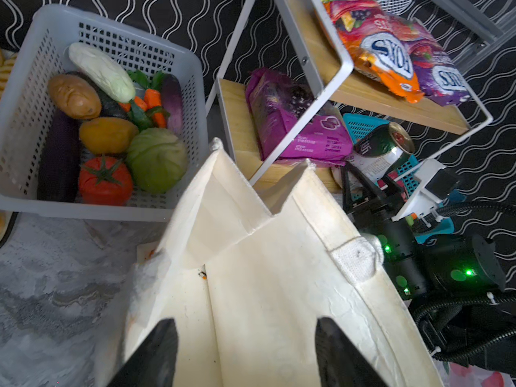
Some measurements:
Operator question: is the orange snack bag at (380, 56) on the right of the gripper? (Y/N)

Y.

How far ahead of your fingertips is the orange snack bag at (380, 56), counting only the way the gripper faces (cm)?

19.3

